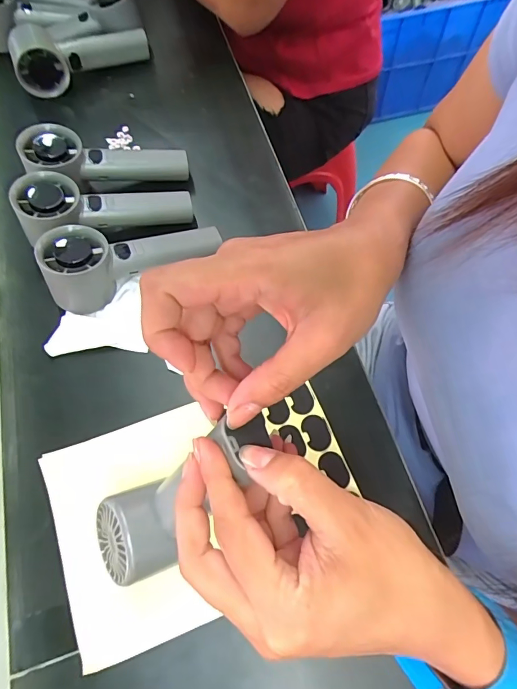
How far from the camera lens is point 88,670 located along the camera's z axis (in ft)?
0.905

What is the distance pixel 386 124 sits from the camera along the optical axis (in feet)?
4.892

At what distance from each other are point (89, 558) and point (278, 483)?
8.17 inches

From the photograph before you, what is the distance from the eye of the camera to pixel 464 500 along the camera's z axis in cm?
21.0

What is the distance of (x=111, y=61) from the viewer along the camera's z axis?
20.23 inches

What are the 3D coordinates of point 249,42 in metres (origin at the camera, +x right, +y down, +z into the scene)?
(-0.012, -0.404, 0.567)

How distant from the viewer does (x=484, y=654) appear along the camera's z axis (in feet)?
0.579

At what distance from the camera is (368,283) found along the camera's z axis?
188mm

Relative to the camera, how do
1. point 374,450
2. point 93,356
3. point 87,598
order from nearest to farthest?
point 87,598
point 374,450
point 93,356

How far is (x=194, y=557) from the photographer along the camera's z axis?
0.184 meters

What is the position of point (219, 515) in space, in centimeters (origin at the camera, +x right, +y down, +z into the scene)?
(-1.6, 7.1, 17.6)

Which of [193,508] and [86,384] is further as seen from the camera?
[86,384]

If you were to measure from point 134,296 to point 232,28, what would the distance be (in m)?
0.396

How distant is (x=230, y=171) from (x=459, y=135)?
246 millimetres

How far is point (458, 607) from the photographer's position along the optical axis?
172 mm

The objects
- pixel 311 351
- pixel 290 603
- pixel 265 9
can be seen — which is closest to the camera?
pixel 290 603

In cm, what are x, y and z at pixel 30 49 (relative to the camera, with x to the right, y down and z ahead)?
(-25.4, -32.8, 47.2)

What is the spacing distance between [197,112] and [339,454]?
41.0 cm

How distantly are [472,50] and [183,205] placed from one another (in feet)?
5.044

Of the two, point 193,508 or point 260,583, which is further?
point 193,508

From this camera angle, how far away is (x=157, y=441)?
337 millimetres

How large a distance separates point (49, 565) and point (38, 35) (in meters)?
0.536

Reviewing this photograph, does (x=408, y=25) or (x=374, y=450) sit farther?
(x=408, y=25)
